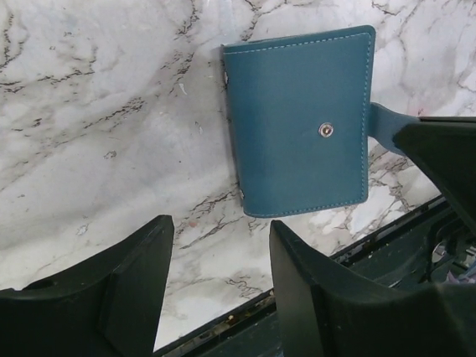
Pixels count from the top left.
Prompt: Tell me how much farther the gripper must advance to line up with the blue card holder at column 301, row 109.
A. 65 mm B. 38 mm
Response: A.

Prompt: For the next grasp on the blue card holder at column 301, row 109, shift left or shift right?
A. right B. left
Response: A.

